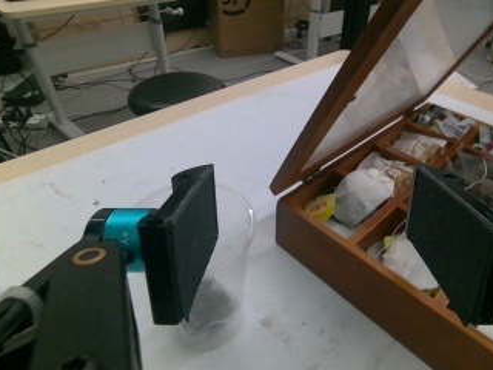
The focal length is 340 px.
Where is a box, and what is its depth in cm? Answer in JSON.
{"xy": [245, 26], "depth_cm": 248.7}
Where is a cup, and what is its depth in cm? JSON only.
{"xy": [202, 333], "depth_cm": 19.9}
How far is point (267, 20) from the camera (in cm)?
253.3
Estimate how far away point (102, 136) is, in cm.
42.0
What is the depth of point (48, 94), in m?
1.48
